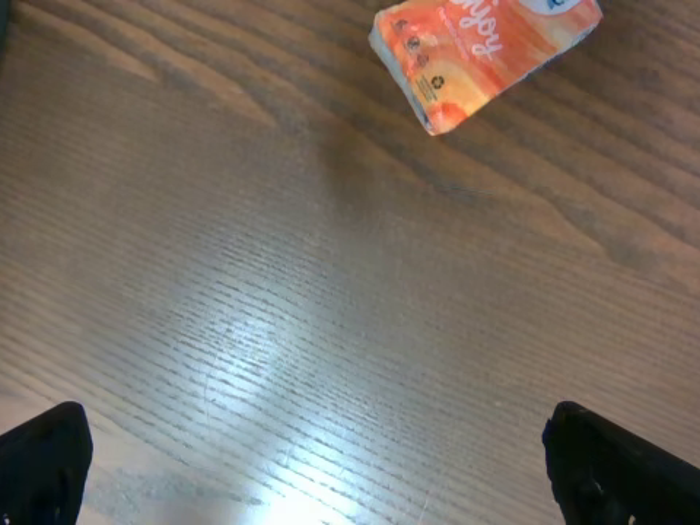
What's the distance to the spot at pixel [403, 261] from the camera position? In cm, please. 22.7 cm.
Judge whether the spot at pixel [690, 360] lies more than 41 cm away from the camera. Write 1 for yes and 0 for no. 0
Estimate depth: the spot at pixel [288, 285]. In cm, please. It's roughly 23.0 cm from the lens.
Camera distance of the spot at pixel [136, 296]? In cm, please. 23.2 cm, roughly.
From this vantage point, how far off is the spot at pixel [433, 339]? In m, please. The camera is 0.232 m from the spot at pixel [433, 339].
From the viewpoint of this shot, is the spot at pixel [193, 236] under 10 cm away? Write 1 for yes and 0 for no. 0
